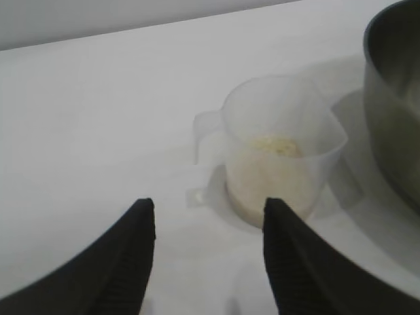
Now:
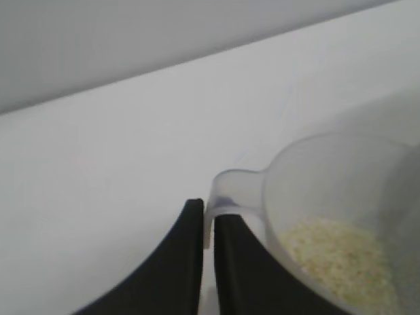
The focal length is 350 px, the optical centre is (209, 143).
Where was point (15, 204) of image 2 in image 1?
[65, 106]
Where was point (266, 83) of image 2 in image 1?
[256, 43]
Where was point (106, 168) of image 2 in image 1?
[131, 89]
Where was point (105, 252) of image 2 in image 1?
[132, 140]
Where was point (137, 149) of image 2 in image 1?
[154, 79]
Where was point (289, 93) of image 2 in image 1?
[273, 51]
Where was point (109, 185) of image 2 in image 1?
[133, 101]
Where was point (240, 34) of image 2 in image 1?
[240, 3]
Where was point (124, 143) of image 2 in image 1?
[143, 74]
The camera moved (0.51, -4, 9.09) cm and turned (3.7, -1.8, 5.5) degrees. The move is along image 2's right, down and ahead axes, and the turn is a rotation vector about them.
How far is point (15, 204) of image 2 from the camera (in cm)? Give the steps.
In image 1: (65, 106)
Lens distortion: small
With the camera's turn undone = (65, 106) rotated by (-3.7, 1.8, -5.5) degrees = (76, 142)
Shift in y = 142 - 204 = -62 px
Pixels from centre = 142 - 143 = -1 px
Depth = (focal length · move down - pixels from centre · move ahead) / shift = (350 · (-4) - (-1) · 9.09) / (-62) = (-1400 - (-9.09)) / (-62) = -1390.91 / (-62) = 22.4 cm
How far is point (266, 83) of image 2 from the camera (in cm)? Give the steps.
In image 1: (256, 43)
Lens distortion: small
With the camera's turn undone = (256, 43) rotated by (-3.7, 1.8, -5.5) degrees = (258, 62)
Shift in y = 62 - 83 = -21 px
Pixels from centre = 62 - 143 = -81 px
Depth = (focal length · move down - pixels from centre · move ahead) / shift = (350 · (-4) - (-81) · 9.09) / (-21) = (-1400 - (-736.29)) / (-21) = -663.71 / (-21) = 31.6 cm
